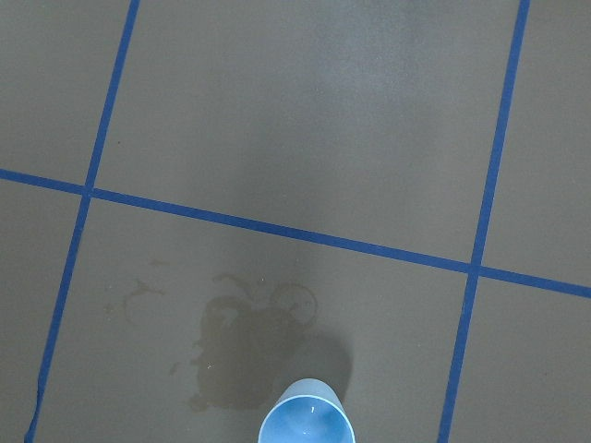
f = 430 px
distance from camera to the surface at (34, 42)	455 millimeters
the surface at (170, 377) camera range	425 millimeters
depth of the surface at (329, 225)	424 millimeters
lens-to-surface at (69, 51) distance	452 millimeters
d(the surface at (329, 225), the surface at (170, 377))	219 millimeters
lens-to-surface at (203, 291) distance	428 millimeters
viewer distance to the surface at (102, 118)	445 millimeters
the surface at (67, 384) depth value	431 millimeters
